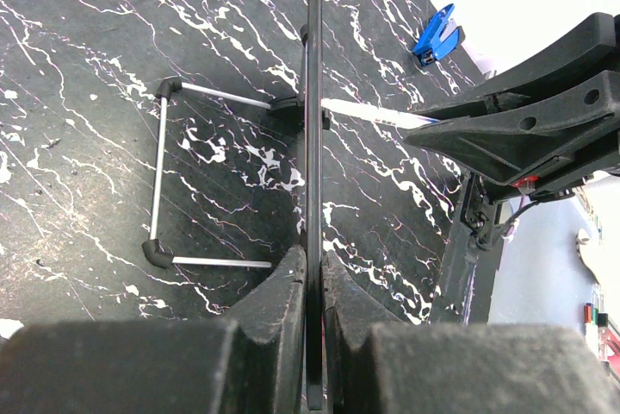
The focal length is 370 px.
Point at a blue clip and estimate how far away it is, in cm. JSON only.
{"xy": [443, 36], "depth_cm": 60.0}
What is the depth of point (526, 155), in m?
0.236
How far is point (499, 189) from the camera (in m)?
0.578
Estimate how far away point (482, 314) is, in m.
0.530
